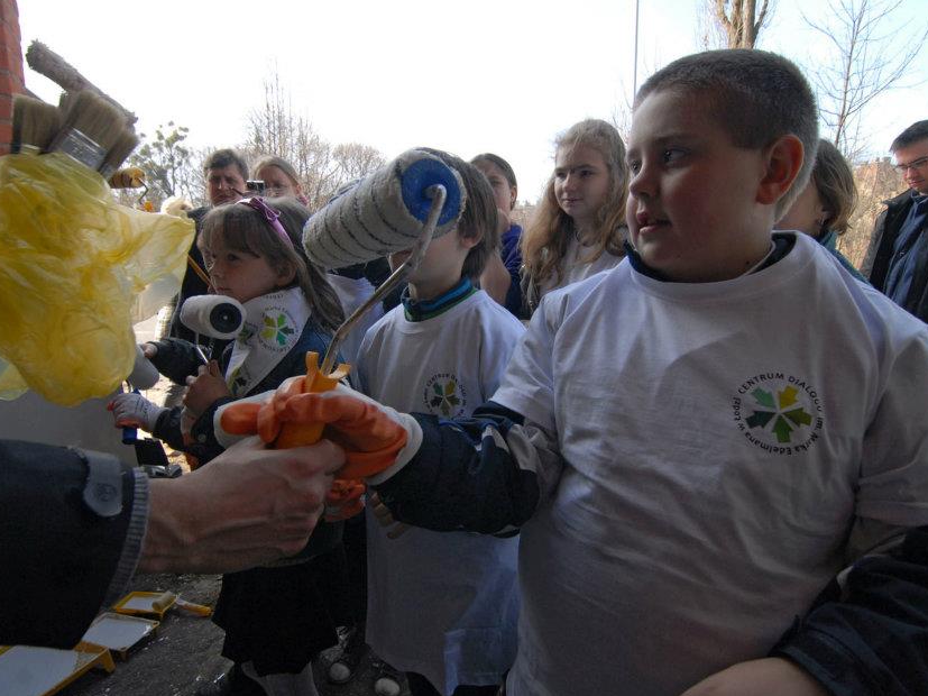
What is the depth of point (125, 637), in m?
2.61
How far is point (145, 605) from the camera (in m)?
2.82
